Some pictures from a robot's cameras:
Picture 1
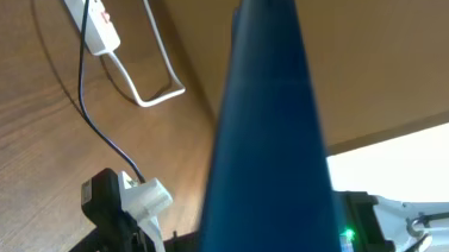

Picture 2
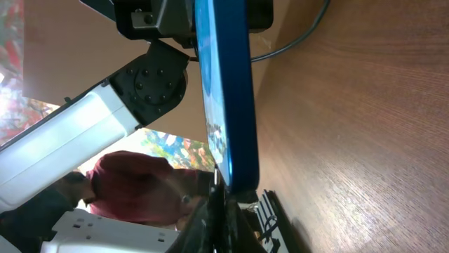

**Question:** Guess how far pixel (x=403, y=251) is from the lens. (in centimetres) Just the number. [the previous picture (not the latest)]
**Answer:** 34

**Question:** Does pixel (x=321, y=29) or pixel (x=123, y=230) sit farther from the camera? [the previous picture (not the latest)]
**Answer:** pixel (x=321, y=29)

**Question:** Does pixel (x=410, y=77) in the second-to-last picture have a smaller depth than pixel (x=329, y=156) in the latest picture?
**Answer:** Nope.

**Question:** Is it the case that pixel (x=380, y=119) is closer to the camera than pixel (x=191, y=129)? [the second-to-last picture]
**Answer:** Nope.

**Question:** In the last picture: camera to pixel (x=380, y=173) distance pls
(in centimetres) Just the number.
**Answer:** 28

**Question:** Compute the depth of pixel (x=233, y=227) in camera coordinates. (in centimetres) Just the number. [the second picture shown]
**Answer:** 7

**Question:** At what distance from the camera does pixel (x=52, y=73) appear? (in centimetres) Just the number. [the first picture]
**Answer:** 47

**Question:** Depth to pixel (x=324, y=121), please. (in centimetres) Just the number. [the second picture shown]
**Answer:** 41

